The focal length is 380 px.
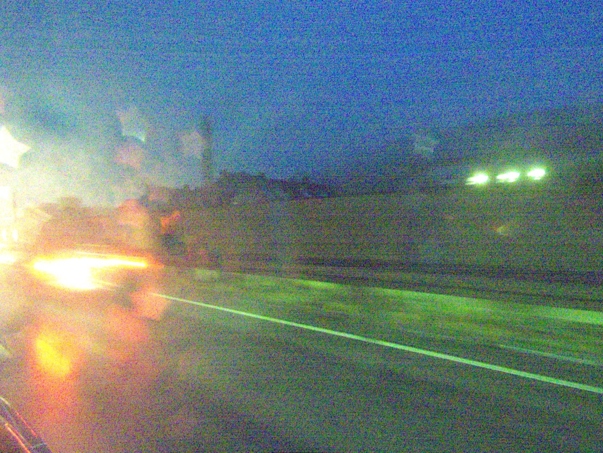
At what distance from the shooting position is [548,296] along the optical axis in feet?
15.2

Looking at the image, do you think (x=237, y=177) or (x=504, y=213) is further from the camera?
(x=237, y=177)

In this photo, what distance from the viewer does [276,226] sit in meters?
9.28

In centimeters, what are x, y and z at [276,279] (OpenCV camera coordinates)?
(-62, 127, 927)

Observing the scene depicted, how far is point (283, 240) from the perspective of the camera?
9.20 metres

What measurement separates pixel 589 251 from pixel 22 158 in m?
6.77

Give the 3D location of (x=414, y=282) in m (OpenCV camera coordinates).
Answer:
(1.75, 0.84, 5.82)

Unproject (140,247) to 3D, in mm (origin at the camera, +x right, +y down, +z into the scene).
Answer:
(-2956, 367, 6923)

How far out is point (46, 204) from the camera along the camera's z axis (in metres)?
20.9

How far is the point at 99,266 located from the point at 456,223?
6156mm

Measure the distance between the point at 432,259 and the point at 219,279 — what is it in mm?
5898

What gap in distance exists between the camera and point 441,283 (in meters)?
5.58

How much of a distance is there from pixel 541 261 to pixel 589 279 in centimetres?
62

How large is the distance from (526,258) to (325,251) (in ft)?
12.9

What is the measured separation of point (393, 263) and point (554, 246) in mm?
2610

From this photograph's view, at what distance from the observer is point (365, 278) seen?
6.55 metres

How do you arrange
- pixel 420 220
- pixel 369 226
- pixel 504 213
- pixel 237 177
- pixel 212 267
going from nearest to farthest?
pixel 504 213, pixel 420 220, pixel 369 226, pixel 212 267, pixel 237 177

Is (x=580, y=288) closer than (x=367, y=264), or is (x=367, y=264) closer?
(x=580, y=288)

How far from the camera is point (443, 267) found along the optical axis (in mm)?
6514

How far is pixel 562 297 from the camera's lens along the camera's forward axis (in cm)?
453

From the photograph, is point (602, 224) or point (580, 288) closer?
point (580, 288)

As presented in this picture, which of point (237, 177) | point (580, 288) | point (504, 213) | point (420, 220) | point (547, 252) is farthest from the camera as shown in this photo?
point (237, 177)

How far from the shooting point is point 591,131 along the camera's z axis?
502 centimetres
